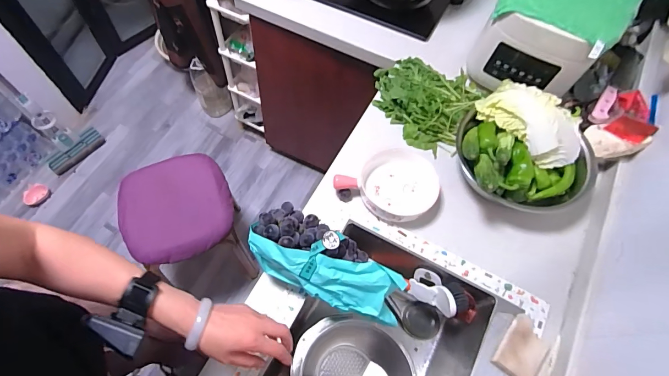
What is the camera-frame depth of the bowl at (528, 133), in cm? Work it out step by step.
Edge pixels: (456, 149), (591, 150)
True span across the view: about 26.9 cm
Span in the image = sqrt((591 - 456)^2 + (150 - 149)^2) = 135 px
Focal length: about 350 px
Depth = focal length * true span / span in the image = 350 * 26.9 / 135 = 69.7 cm
